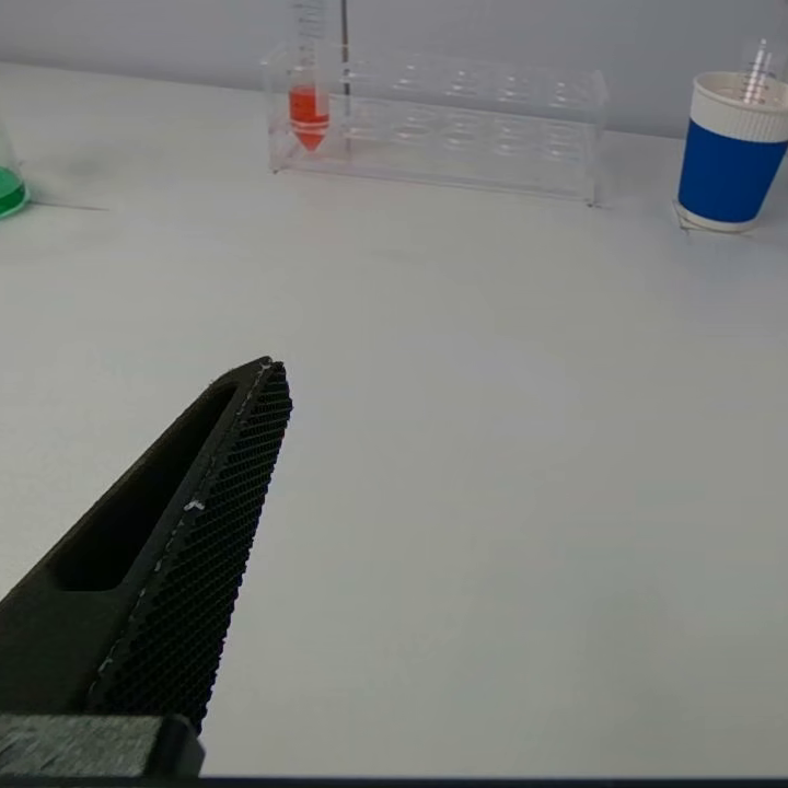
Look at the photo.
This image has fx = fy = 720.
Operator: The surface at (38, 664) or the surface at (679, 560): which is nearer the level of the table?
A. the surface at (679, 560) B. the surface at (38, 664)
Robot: A.
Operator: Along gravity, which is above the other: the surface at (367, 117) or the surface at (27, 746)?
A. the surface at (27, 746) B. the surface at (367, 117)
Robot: A.
